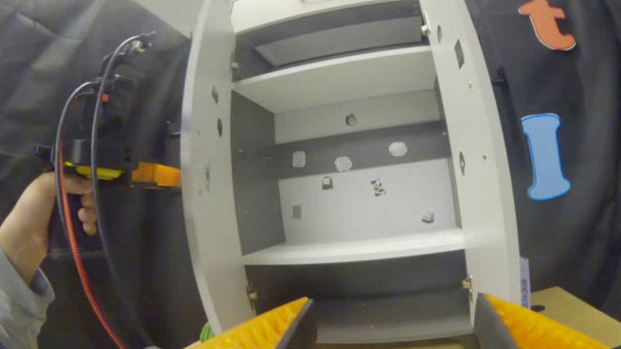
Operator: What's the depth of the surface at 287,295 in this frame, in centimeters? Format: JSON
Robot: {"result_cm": 85.6}
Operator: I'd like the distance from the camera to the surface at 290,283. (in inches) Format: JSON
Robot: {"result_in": 35.6}
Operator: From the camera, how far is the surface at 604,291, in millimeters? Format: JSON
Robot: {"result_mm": 652}
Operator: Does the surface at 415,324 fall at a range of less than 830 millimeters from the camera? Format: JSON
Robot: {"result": true}
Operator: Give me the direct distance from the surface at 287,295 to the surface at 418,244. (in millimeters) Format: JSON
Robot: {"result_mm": 472}
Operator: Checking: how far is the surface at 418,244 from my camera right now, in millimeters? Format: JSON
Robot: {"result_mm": 593}
